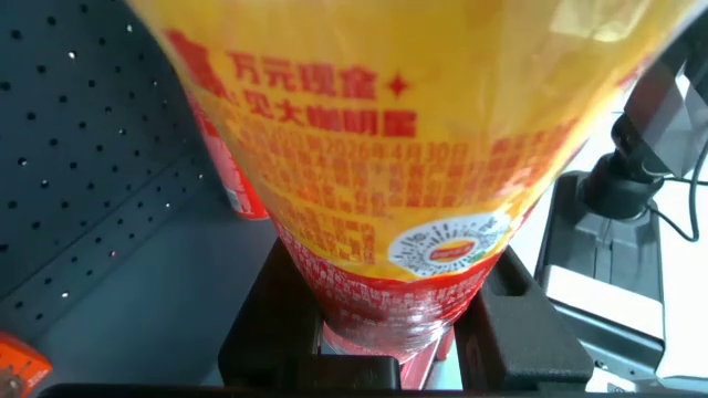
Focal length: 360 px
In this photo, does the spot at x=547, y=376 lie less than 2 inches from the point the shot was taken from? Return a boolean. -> False
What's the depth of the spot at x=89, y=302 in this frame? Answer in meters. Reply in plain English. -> From where the picture was taken, the spot at x=89, y=302 is about 0.333 meters away.
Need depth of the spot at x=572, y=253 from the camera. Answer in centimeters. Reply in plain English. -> Along the camera's viewing axis, the spot at x=572, y=253 is 47.2 centimeters out.
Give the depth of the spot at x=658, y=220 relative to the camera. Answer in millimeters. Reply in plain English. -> The range from the camera to the spot at x=658, y=220 is 497 millimeters.
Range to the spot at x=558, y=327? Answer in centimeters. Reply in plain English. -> The distance between the lens and the spot at x=558, y=327 is 7.2 centimeters.
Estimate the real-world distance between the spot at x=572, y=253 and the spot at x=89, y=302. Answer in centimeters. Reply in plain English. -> The actual distance between the spot at x=572, y=253 and the spot at x=89, y=302 is close to 55.1 centimeters.
